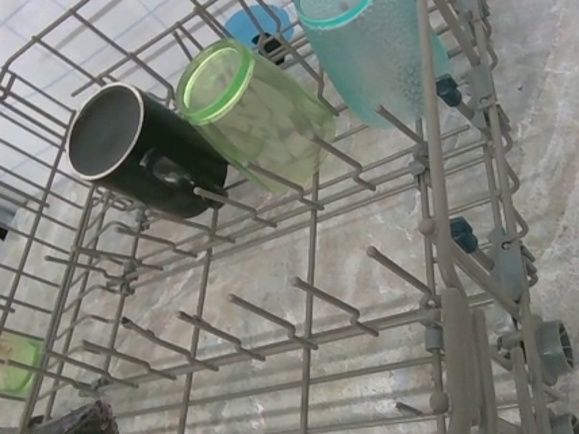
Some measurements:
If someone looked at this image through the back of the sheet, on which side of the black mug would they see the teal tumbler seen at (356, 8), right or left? Left
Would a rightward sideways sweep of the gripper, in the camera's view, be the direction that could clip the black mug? No
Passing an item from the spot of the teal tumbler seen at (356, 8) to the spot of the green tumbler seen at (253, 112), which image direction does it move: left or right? Left
